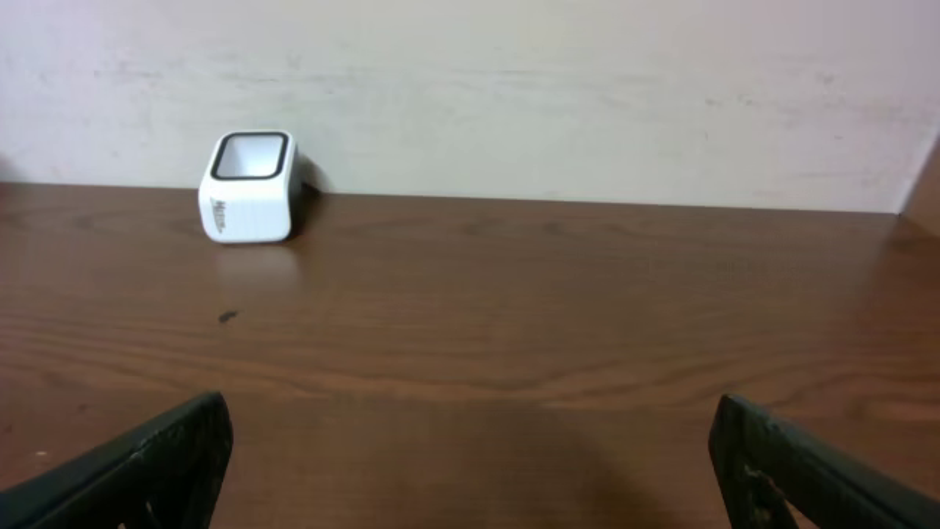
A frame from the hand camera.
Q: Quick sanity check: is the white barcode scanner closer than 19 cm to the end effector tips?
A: no
